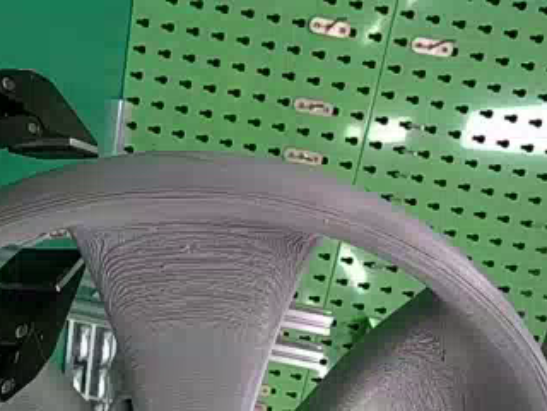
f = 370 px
### Find the distance between the point at (x=438, y=184) and the camera. No need to be exact. Reply in plain English.
The depth is 0.79 m.

### In terms of distance from the camera, by what margin does the point at (x=544, y=303) exceed the point at (x=84, y=50)? No need to be exact. Reply in plain English.
The point at (x=544, y=303) is farther by 0.30 m.

### Depth to the point at (x=334, y=122), please. No need to be exact. Reply in plain English.
About 0.75 m from the camera.

### Identify whichever of the point at (x=4, y=165) and the point at (x=493, y=202) lies farther from the camera. Reply in plain English.
The point at (x=493, y=202) is further.

### What distance separates the point at (x=229, y=136) from the camera? No need to be exact. Reply in plain English.
0.75 m or so.

### Estimate the real-world distance between the point at (x=334, y=122) and the point at (x=438, y=184). No need to be exact. Reply in plain English.
The distance is about 0.25 m.

